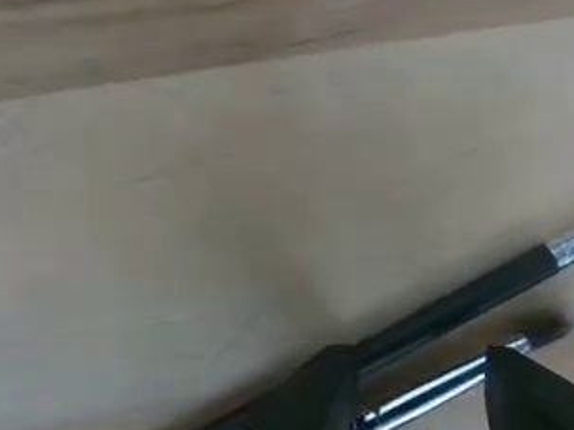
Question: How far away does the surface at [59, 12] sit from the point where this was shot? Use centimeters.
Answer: Approx. 8.7 cm.

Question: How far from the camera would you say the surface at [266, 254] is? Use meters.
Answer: Approx. 0.101 m.

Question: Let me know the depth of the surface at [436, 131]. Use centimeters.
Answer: Approx. 9.9 cm.

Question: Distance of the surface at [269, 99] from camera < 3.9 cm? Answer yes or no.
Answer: No.

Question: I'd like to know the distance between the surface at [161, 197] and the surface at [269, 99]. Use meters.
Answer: Approx. 0.022 m.

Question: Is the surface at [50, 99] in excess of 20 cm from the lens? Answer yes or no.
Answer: No.

